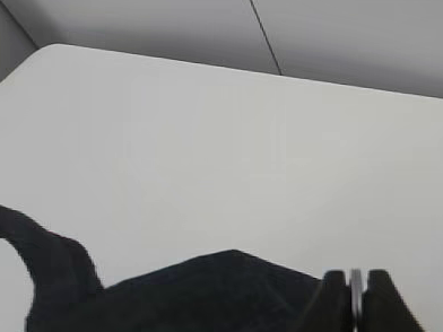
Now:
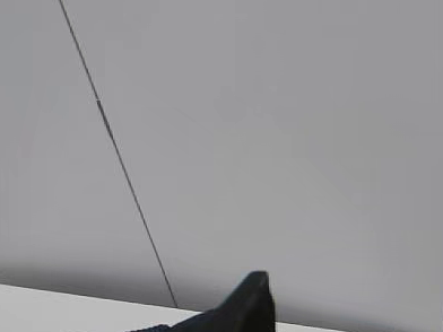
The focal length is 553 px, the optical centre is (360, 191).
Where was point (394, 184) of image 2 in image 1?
out of view
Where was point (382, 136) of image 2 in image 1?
out of view
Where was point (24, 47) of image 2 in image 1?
out of view
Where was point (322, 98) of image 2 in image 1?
out of view
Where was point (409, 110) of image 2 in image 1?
out of view
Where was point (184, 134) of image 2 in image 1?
out of view
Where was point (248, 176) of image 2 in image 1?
out of view
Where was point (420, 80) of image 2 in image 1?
out of view
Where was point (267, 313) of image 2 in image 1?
on the gripper
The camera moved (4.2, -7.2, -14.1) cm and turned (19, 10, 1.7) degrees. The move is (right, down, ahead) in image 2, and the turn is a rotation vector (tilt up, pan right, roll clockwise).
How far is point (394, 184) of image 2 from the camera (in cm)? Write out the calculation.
In image 1: out of view, so can't triangulate
Depth by eye ≈ 48.0 cm
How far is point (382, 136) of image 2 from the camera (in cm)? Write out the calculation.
In image 1: out of view, so can't triangulate
Depth by eye ≈ 45.2 cm
